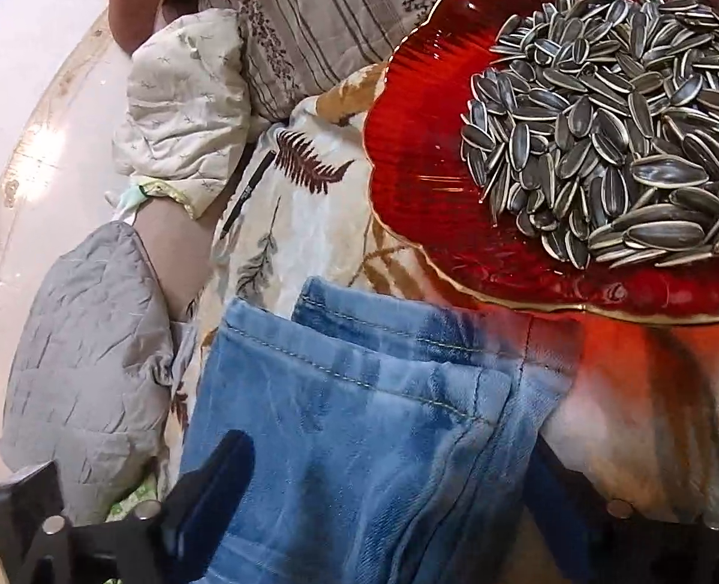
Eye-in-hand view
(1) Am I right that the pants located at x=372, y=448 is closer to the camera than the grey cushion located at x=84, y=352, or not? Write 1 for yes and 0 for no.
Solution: 1
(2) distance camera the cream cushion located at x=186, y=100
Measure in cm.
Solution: 49.5 cm
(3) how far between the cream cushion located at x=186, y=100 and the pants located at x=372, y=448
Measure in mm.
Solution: 601 mm
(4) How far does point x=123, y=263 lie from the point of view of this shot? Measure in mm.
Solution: 512 mm
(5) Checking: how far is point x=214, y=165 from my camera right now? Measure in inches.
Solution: 21.6 in
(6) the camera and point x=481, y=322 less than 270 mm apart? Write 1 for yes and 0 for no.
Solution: 1
